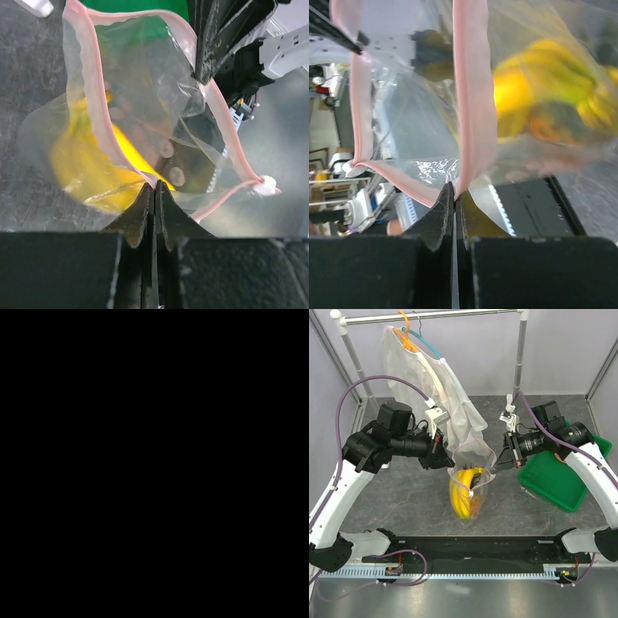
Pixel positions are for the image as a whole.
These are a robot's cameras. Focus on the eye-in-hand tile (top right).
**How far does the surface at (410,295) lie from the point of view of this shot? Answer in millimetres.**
Approximately 33 millimetres

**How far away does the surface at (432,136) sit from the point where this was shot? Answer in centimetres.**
Approximately 21.2 centimetres

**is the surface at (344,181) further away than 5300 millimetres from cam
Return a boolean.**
False

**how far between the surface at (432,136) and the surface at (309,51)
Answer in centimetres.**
Approximately 33.2 centimetres

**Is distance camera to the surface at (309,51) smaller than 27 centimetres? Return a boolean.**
False

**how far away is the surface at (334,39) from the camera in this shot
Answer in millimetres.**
Approximately 158 millimetres

